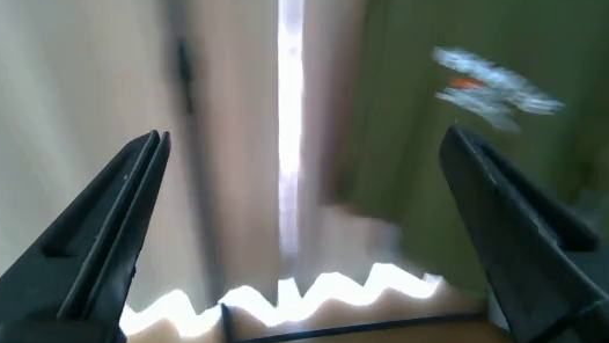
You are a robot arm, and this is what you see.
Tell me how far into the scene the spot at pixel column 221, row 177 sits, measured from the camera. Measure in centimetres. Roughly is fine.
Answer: 73 centimetres
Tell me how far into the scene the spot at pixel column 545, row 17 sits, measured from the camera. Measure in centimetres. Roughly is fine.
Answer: 42 centimetres
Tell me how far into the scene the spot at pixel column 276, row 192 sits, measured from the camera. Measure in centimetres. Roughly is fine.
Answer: 78 centimetres
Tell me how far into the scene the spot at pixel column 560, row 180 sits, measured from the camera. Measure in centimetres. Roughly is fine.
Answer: 49 centimetres
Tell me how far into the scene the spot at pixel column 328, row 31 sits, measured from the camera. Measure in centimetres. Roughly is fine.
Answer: 58 centimetres
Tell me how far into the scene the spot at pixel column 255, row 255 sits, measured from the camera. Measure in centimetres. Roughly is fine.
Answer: 91 centimetres
